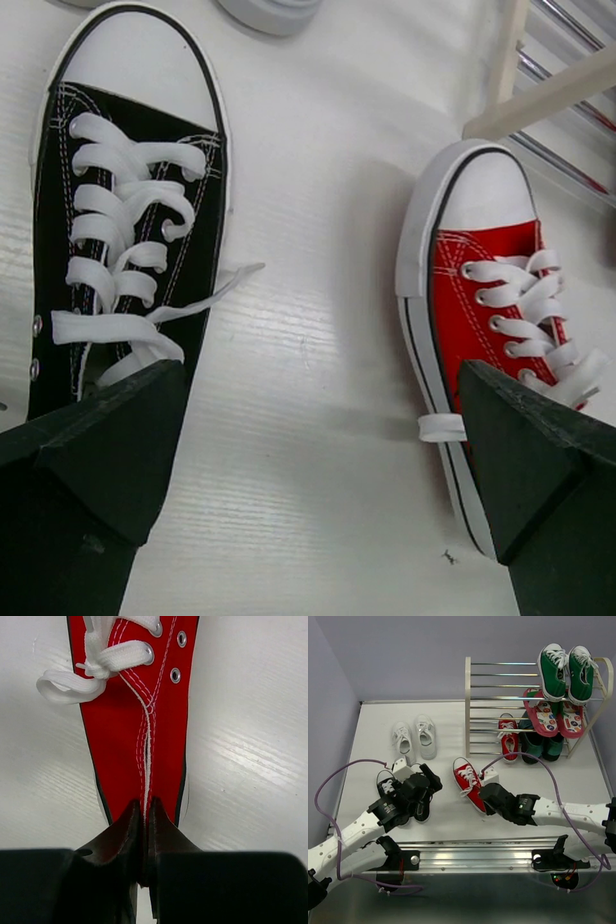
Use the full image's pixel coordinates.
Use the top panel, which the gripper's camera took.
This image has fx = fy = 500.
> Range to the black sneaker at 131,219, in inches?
7.8 in.
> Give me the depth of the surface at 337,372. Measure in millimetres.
304 mm.
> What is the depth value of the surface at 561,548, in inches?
3.1 in.
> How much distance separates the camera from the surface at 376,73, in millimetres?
325 mm.
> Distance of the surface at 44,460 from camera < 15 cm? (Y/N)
Y.
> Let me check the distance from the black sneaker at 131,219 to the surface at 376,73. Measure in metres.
0.208 m.
